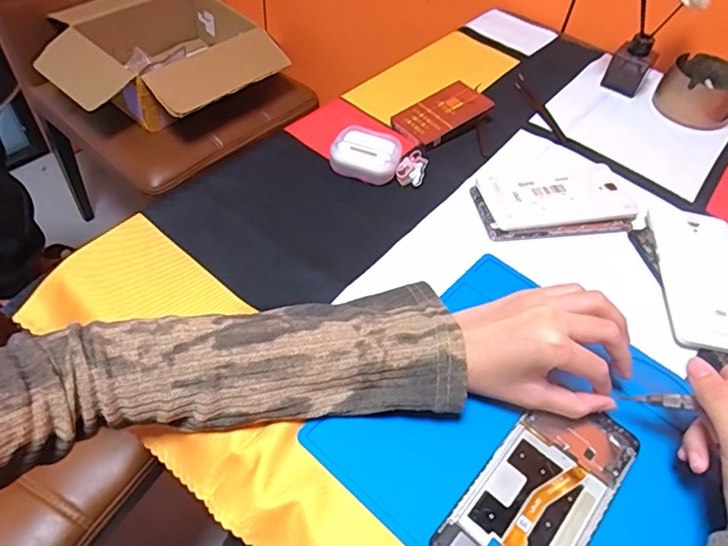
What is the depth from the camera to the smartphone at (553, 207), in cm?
50.6
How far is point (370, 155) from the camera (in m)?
0.506
